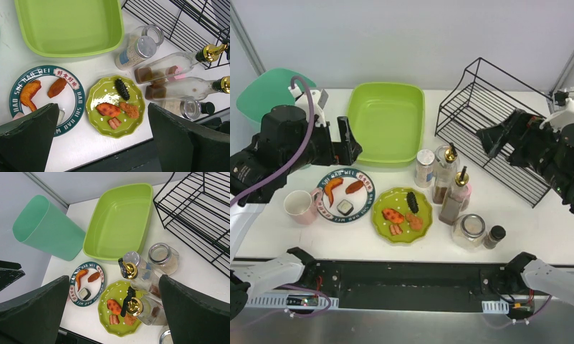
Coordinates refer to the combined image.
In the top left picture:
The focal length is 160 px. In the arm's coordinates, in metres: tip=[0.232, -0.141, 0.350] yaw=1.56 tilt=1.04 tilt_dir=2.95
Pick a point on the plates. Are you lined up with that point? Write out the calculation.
Plates: pixel (105, 126)
Spot straight below the gripper: (70, 108)
Error right in the picture ≈ 0.106 m
Error up in the picture ≈ -0.056 m
Picture right, in the arm's axes = (cos(yaw), sin(yaw)) = (cos(1.56), sin(1.56)) = (0.011, 1.000)
Picture up, in the arm's axes = (-sin(yaw), cos(yaw)) = (-1.000, 0.011)
Move = error right · picture right + error up · picture up = 0.106 · (0.011, 1.000) + (-0.056) · (-1.000, 0.011) = (0.057, 0.105) m
Goal = tip + move = (0.232, -0.141) + (0.057, 0.105) = (0.289, -0.036) m
Distance to move = √(0.057² + 0.105²) = 0.119 m
Lined up (within 0.02 m)? 0.119 ≥ 0.02, so no
